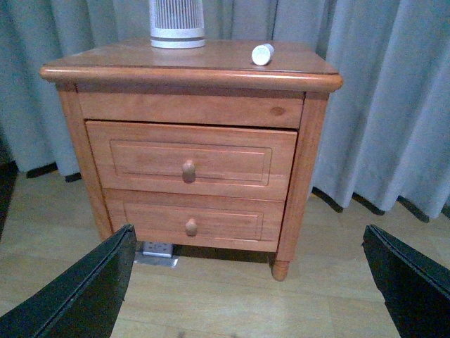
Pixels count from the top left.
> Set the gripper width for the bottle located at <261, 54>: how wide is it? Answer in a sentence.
A grasp on the bottle located at <261, 54> requires a jaw opening of about 3.2 centimetres.
